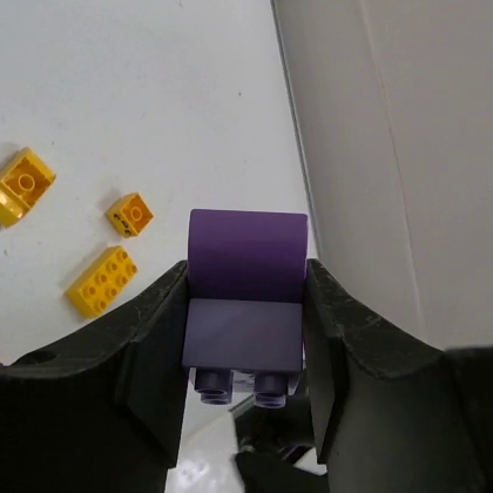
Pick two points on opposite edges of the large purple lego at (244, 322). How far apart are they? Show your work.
Physical span ≈ 5.1 cm
Opposite edges: (241, 390), (249, 211)
Apparent span = √((249 - 241)² + (390 - 211)²) = 179 px
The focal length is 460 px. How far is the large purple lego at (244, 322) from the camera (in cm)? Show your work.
Depth = focal length · physical span / apparent span = 460 · 5.1 / 179 = 13.1 cm
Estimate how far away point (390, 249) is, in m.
0.834
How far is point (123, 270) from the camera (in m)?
0.426
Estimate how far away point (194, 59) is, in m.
0.606
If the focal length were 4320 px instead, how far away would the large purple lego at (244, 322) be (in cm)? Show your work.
Depth = focal length · physical span / apparent span = 4320 · 5.1 / 179 = 123.1 cm
